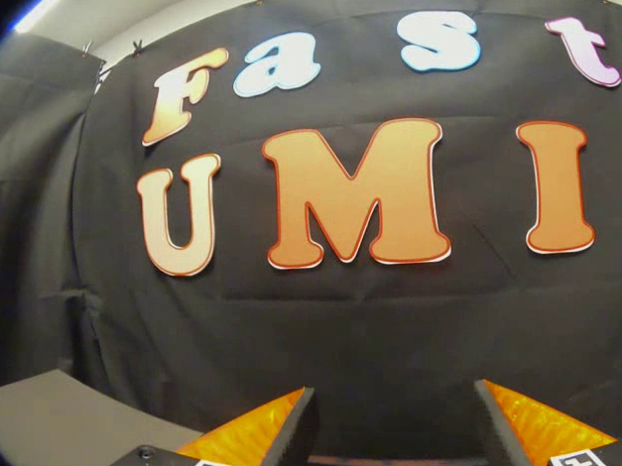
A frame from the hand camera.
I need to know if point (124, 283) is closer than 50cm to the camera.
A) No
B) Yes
A) No
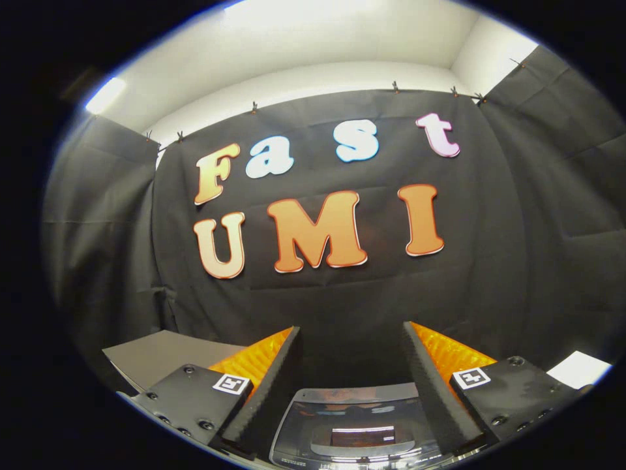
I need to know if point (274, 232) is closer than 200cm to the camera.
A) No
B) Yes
B) Yes
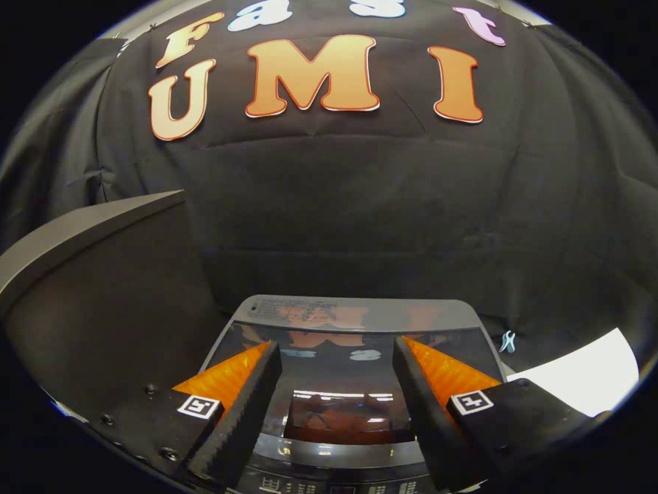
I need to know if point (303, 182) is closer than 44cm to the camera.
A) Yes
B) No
B) No
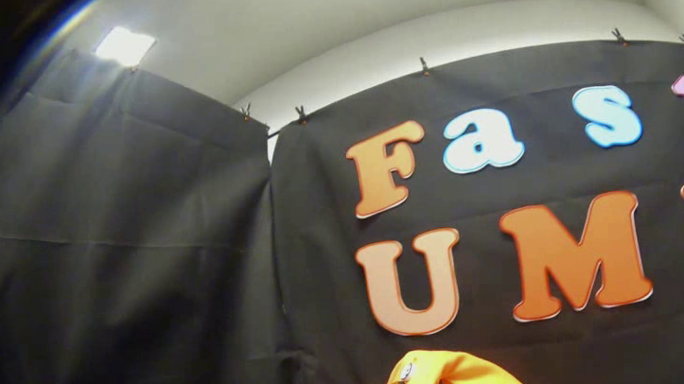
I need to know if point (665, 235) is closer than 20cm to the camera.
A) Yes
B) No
B) No
